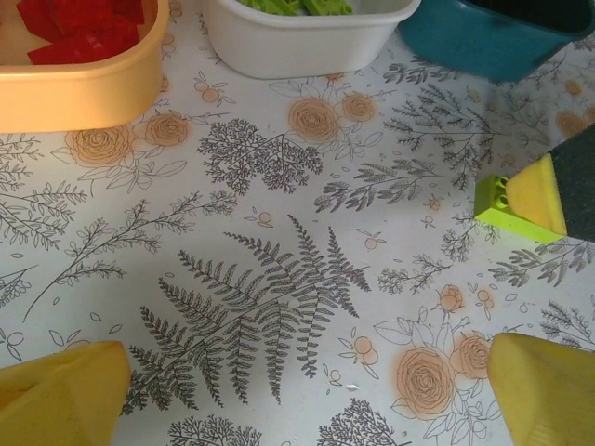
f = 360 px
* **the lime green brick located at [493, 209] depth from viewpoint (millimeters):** 257
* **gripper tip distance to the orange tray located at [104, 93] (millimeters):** 180
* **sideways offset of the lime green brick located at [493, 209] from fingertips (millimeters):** right by 135
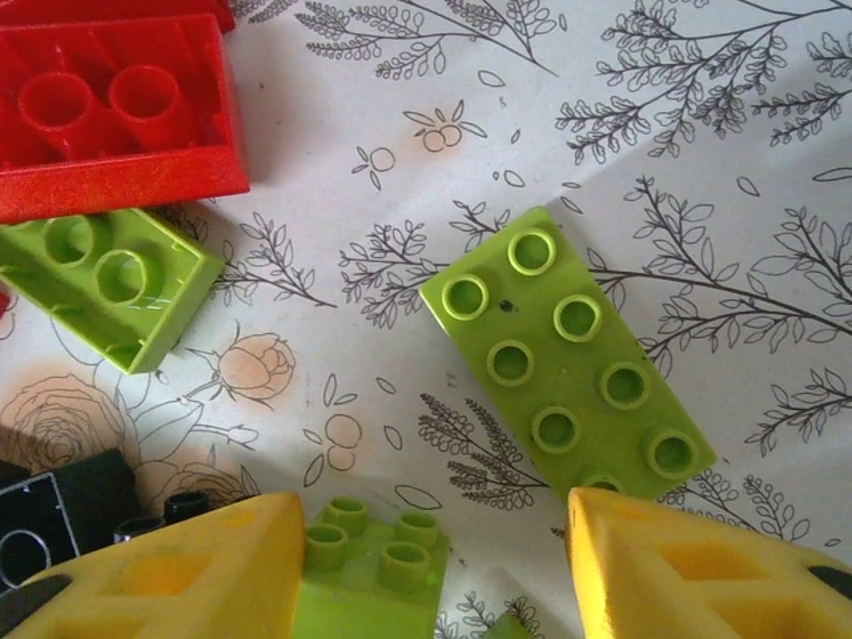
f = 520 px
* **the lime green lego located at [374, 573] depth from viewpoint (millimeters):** 96
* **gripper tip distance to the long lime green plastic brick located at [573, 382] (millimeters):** 38
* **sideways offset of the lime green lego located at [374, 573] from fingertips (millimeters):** left by 11
